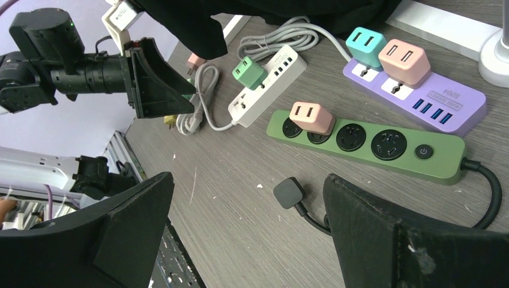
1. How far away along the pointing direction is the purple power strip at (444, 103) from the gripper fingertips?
121 millimeters.
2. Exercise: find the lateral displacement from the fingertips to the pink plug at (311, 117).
Right 75 millimeters.
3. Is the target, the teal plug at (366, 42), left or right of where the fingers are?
Right.
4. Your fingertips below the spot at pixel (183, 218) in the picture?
No.
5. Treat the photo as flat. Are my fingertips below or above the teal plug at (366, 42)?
Below.
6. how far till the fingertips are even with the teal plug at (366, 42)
198 millimeters.
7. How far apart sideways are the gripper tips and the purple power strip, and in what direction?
Right 201 millimeters.
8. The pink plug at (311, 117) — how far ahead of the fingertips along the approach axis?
142 millimeters.
